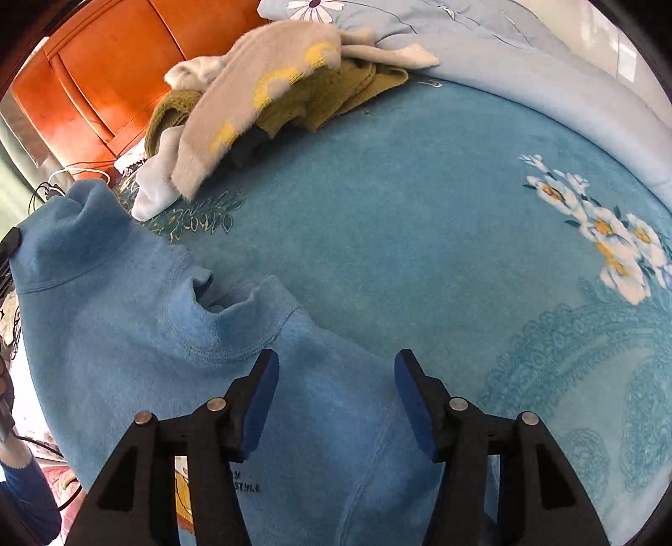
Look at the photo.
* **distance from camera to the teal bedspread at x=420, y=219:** 18.5 cm
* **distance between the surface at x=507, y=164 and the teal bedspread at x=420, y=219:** 13.1 cm
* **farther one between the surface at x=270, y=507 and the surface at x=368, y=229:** The surface at x=368, y=229
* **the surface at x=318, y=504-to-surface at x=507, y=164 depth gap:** 9.1 cm
